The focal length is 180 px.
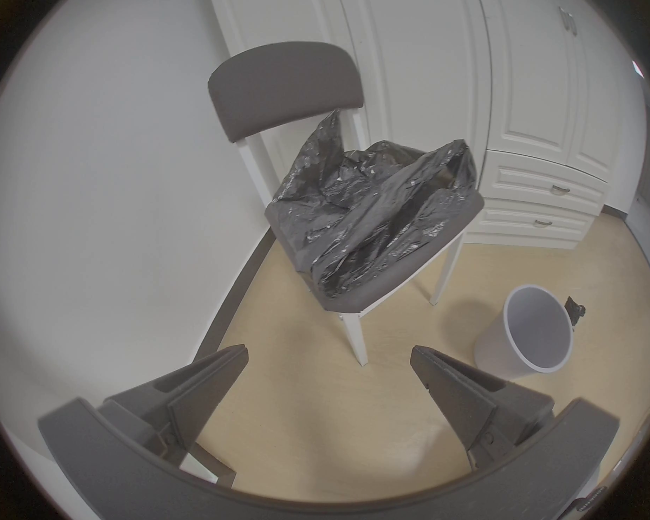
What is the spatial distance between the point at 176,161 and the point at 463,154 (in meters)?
0.826

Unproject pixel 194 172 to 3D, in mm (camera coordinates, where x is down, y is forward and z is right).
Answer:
(-328, 556, -494)

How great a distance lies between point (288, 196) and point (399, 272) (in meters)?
0.207

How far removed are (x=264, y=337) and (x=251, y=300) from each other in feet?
0.686

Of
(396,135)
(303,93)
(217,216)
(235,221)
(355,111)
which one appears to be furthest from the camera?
(235,221)

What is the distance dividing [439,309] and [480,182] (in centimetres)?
48.7

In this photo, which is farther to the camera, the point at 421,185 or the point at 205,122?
the point at 205,122

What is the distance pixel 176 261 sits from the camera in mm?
523

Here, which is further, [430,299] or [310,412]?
[430,299]

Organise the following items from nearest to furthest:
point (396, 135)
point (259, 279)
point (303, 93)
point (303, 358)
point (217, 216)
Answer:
point (303, 93), point (396, 135), point (303, 358), point (217, 216), point (259, 279)

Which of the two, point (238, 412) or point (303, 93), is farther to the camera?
point (238, 412)

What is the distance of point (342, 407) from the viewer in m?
0.449

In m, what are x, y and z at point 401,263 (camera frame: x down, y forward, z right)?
(0.004, 0.219, 0.097)

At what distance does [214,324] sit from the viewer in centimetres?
66.6

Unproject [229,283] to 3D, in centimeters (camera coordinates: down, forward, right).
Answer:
(10.5, 76.5, -43.0)

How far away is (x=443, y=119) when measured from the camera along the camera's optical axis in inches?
16.02

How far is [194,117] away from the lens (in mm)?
498

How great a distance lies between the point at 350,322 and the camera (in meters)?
0.280

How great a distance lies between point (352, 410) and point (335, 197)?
0.578m

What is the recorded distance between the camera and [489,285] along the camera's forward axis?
564mm

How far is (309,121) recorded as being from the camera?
0.517 meters

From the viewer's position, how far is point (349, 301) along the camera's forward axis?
208 mm

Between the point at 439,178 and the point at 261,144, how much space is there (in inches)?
25.56
